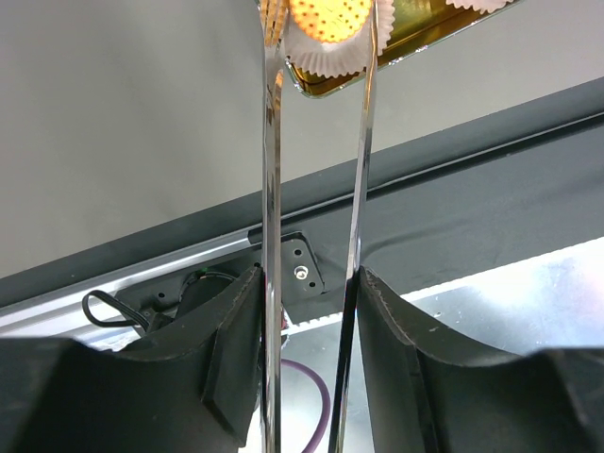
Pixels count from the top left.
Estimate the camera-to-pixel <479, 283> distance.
The depth is 0.377 metres.

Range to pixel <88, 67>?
Close to 0.261 metres.

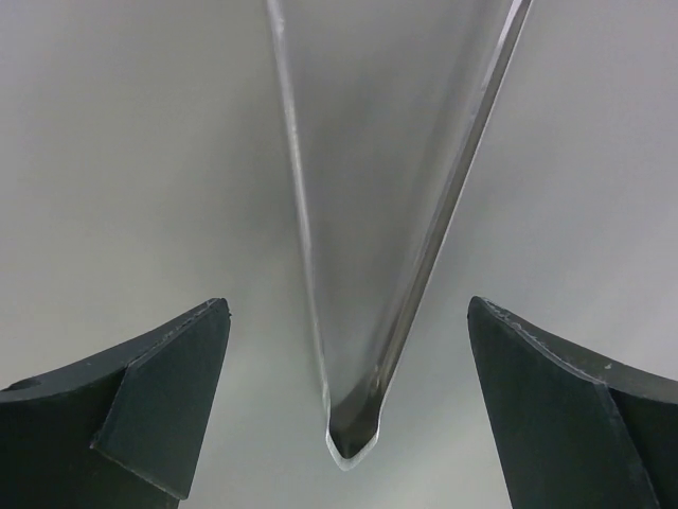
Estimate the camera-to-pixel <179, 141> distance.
The depth is 0.167 metres.

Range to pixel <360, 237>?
Close to 0.175 metres.

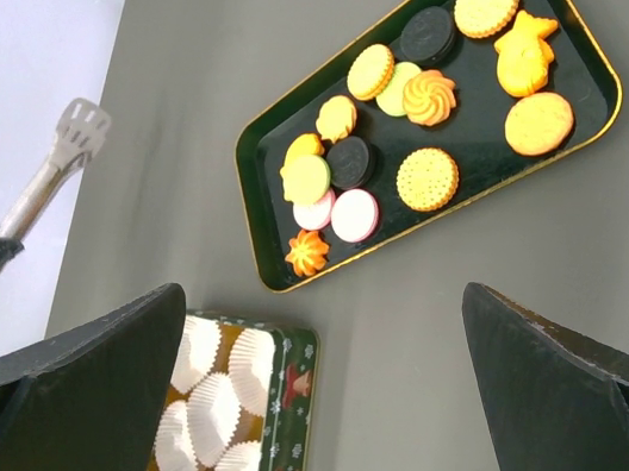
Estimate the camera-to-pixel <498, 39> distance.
The depth is 0.336 metres.

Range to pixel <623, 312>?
Close to 0.264 metres.

